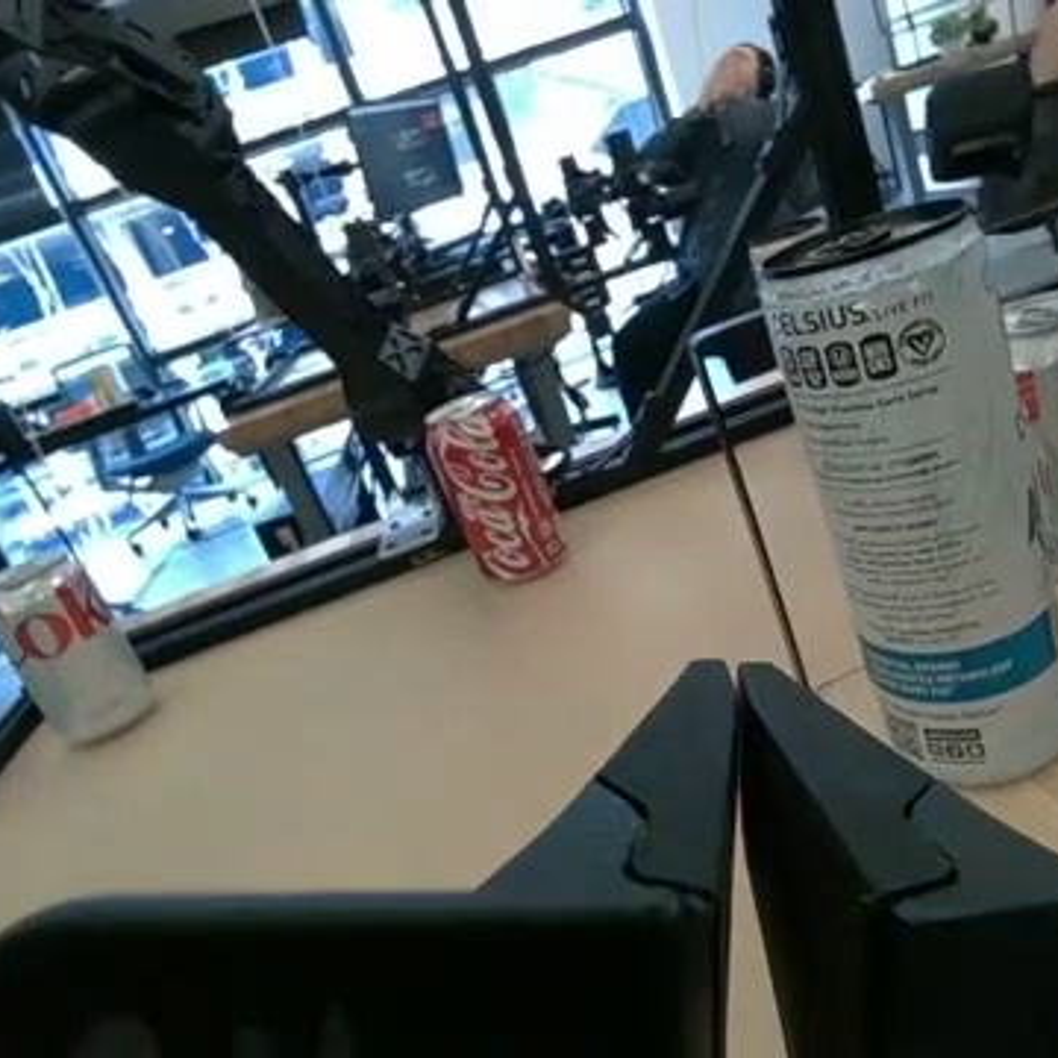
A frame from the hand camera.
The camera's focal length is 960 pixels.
Does hugging the left side of the frame give less or more clearance from the white-and-blue canned beverage at 883,312 than hugging the right side?
Answer: More
Suppose a tracker confused the two and placed the red can at 486,459 at the white-and-blue canned beverage at 883,312's location. In the image, is its error toward the right or left?
Answer: Right
